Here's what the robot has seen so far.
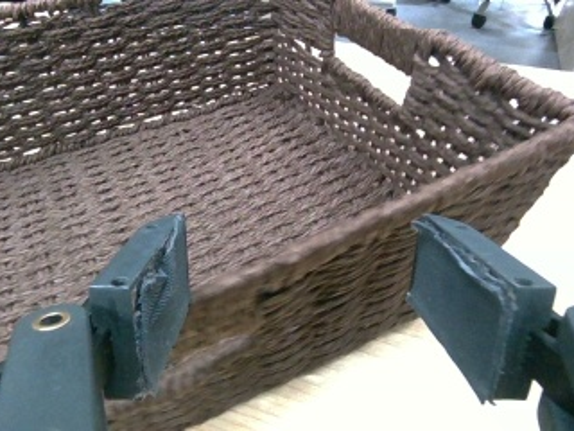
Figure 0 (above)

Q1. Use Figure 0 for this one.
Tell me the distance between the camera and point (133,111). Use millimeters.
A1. About 323 millimeters

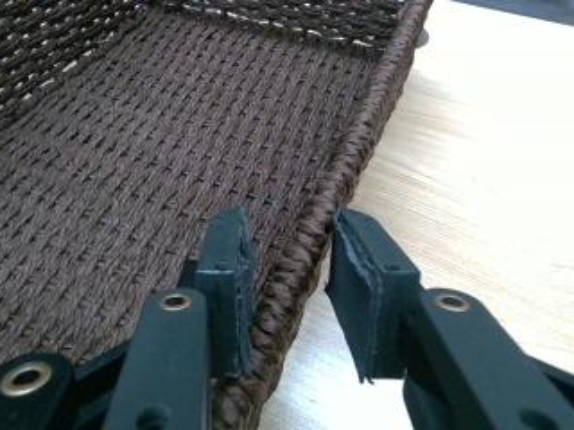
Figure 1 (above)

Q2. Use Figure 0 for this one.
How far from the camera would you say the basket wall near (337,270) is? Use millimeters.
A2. About 152 millimeters

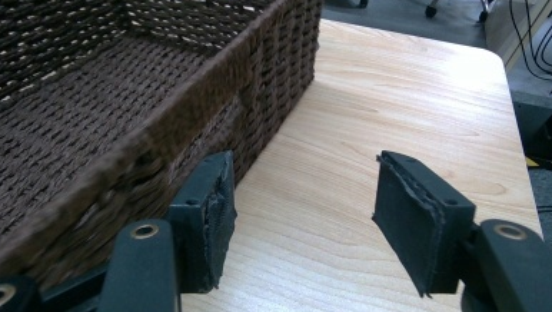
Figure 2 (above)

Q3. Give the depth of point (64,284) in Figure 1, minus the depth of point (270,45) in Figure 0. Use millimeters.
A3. -136 millimeters

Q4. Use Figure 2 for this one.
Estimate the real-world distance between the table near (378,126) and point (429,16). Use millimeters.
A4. About 1775 millimeters

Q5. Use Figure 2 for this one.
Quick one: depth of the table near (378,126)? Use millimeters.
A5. About 304 millimeters

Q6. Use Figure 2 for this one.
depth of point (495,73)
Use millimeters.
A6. About 366 millimeters

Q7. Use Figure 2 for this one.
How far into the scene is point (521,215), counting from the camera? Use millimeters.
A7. About 238 millimeters

